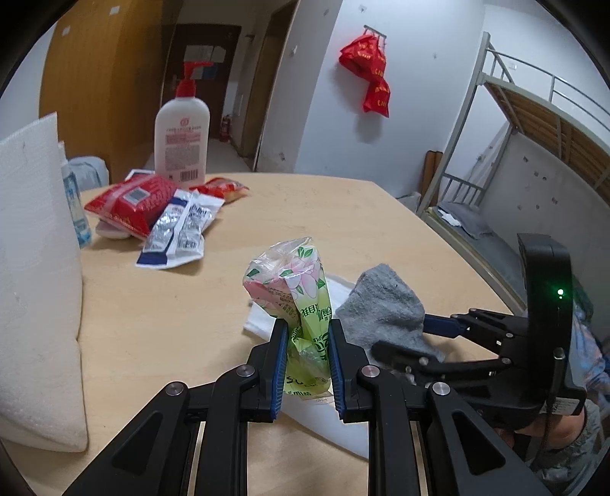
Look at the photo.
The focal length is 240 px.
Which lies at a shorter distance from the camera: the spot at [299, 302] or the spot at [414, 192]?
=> It looks like the spot at [299, 302] is nearer.
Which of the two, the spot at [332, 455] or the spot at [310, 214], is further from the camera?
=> The spot at [310, 214], it's more distant.
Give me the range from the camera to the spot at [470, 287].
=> Somewhere near 0.313 m.
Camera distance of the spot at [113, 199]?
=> Around 0.178 m.
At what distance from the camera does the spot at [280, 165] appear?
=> 1.730 m, roughly.
